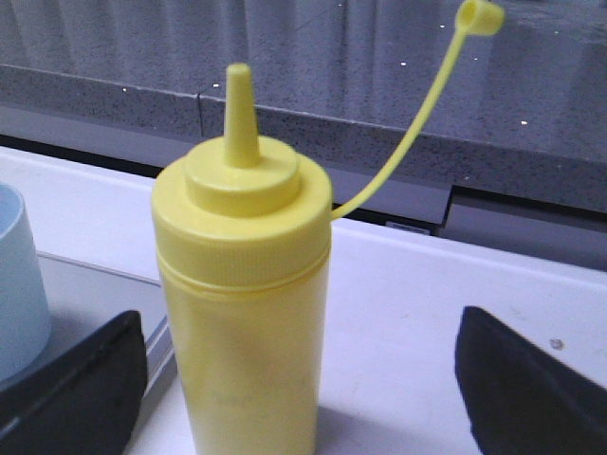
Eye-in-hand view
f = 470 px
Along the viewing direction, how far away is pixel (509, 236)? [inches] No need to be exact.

16 inches

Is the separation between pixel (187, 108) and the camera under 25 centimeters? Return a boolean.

false

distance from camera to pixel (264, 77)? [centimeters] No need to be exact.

45 centimeters

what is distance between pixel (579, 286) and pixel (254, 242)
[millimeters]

324 millimeters

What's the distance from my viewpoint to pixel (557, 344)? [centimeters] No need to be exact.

31 centimeters

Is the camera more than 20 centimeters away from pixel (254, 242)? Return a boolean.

false

